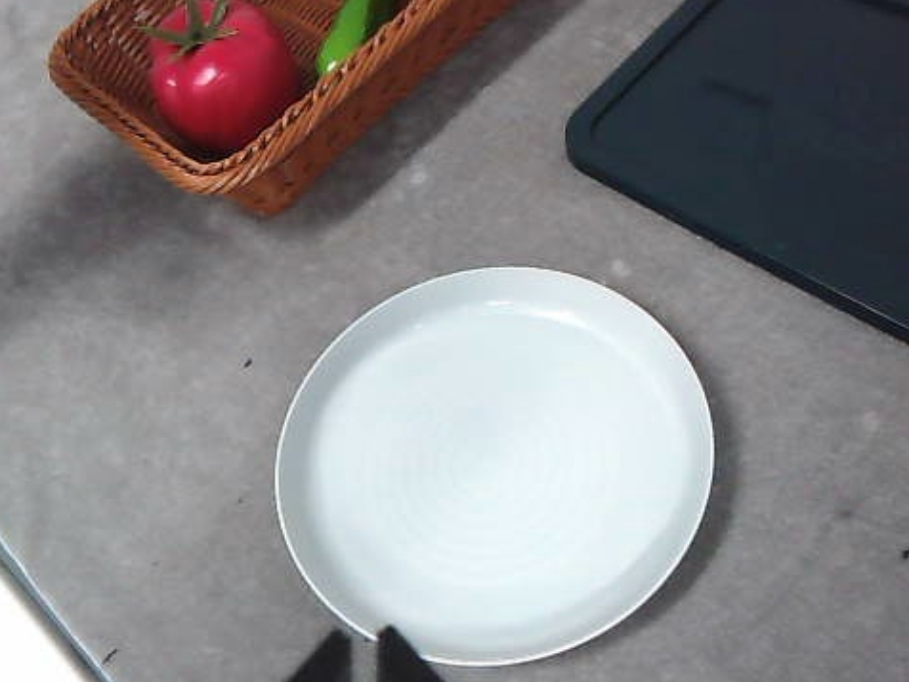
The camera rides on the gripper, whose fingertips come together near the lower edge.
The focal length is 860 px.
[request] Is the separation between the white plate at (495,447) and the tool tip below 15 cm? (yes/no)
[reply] No.
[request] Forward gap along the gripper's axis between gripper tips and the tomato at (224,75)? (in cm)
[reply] 38.2 cm.
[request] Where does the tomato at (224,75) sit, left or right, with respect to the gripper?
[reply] Left.
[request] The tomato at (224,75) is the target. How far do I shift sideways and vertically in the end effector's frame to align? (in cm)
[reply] Left 7.0 cm, up 9.1 cm.
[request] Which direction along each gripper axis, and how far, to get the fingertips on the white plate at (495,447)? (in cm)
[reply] Right 5.9 cm, down 6.5 cm, forward 25.1 cm.
